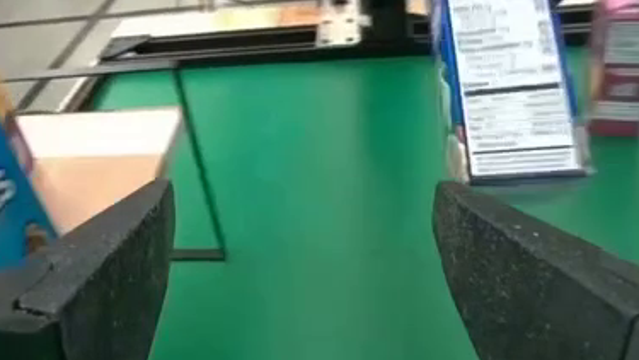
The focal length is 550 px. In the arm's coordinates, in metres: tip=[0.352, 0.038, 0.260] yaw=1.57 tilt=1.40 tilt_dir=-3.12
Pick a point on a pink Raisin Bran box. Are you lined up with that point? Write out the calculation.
Pink Raisin Bran box: pixel (631, 19)
Spot straight below the gripper: below the image
Error right in the image ~ 0.271 m
Error up in the image ~ 0.325 m
Image right, in the arm's axes = (cos(yaw), sin(yaw)) = (cos(1.57), sin(1.57)) = (0.001, 1.000)
Image up, in the arm's axes = (-sin(yaw), cos(yaw)) = (-1.000, 0.001)
Move = error right * image right + error up * image up = 0.271 * (0.001, 1.000) + 0.325 * (-1.000, 0.001) = (-0.325, 0.271) m
Target = tip + move = (0.352, 0.038) + (-0.325, 0.271) = (0.027, 0.309) m
Length of the move = sqrt((-0.325)**2 + 0.271**2) = 0.423 m
Lined up (within 0.02 m)? 0.423 >= 0.02, so no
